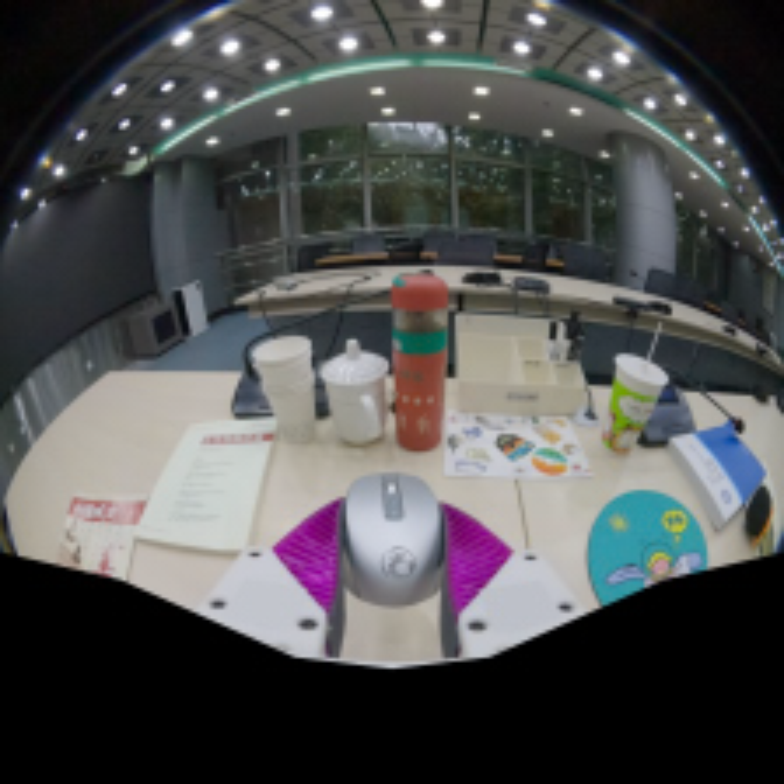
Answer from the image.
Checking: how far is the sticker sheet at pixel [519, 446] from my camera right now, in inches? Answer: Roughly 16.0 inches from the viewpoint.
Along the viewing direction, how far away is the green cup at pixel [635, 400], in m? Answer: It's about 0.307 metres away.
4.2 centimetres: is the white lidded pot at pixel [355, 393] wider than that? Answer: yes
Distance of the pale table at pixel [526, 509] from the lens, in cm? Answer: Maybe 31.1 centimetres.
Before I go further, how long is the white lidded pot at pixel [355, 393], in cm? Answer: Roughly 13.6 centimetres.
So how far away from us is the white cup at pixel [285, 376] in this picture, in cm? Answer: Looks like 37.7 centimetres.
